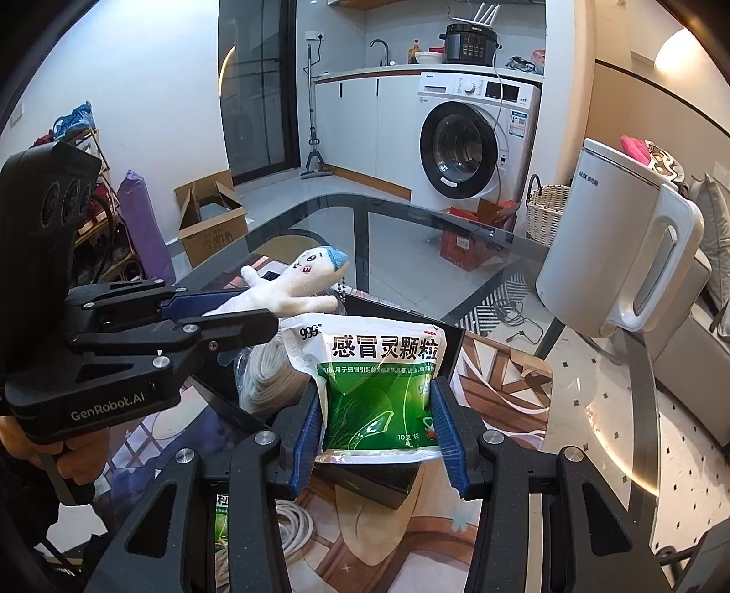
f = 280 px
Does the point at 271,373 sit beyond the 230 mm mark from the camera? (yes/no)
no

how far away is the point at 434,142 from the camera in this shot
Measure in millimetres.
1172 mm

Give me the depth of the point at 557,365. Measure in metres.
0.776 m

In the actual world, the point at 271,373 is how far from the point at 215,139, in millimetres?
1523 mm

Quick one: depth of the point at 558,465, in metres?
0.063 m

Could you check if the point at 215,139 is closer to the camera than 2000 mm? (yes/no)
yes

